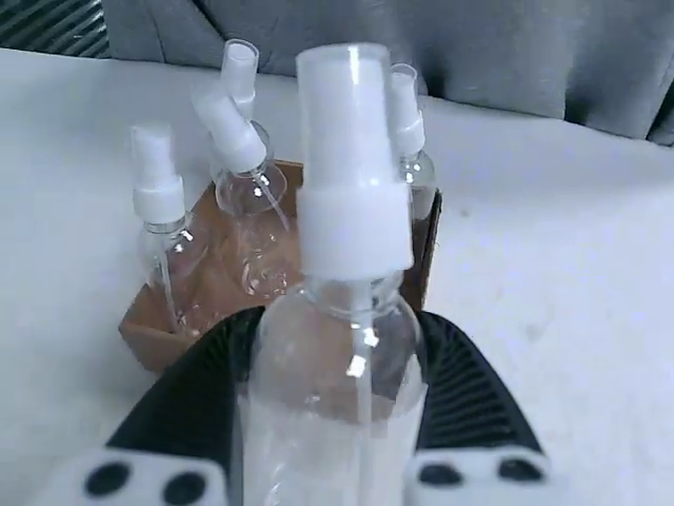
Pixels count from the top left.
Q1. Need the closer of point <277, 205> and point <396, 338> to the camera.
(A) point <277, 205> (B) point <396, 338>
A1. (B)

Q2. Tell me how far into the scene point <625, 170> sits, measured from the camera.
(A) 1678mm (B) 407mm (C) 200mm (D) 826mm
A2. (B)

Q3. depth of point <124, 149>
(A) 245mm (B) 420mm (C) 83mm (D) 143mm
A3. (B)

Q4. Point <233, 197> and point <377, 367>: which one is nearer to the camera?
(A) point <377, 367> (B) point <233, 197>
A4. (A)

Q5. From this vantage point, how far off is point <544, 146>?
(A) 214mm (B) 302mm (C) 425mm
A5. (C)

